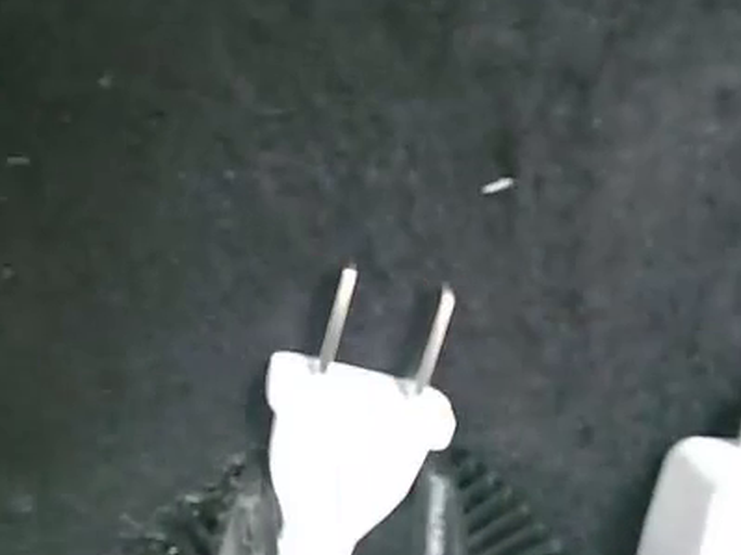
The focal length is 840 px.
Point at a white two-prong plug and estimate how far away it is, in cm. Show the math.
Pixel: (357, 431)
Edges: (270, 450), (428, 452)
Apparent span = √((428 - 270)² + (452 - 450)²) = 158 px
True span ≈ 2.1 cm
Depth = focal length · true span / apparent span = 840 · 2.1 / 158 = 11.2 cm
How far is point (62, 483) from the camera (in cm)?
11.6
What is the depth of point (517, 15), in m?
0.098
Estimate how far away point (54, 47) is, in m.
0.097
